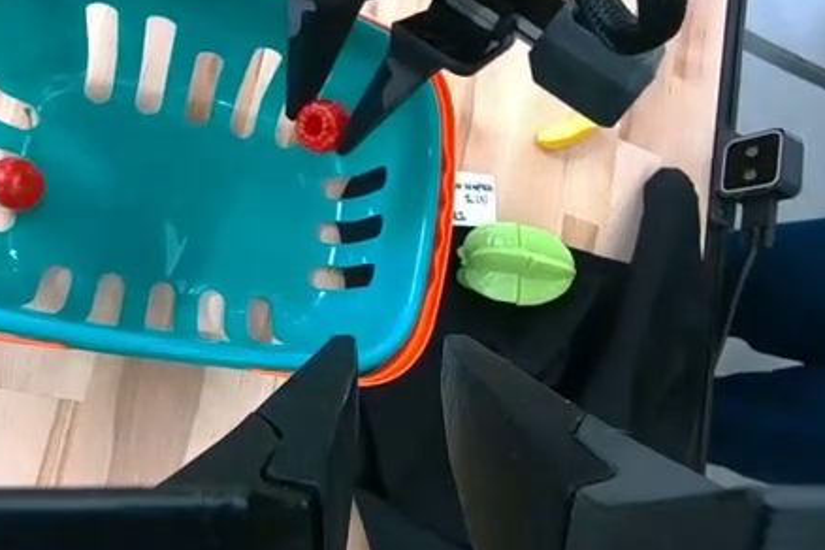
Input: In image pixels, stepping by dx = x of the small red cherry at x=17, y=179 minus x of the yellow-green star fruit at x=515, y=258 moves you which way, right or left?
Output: left
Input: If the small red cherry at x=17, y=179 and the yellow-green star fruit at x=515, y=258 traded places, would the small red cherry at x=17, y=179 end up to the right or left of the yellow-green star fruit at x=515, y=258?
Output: right
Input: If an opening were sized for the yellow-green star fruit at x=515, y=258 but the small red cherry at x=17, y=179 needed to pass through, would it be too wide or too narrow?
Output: too wide
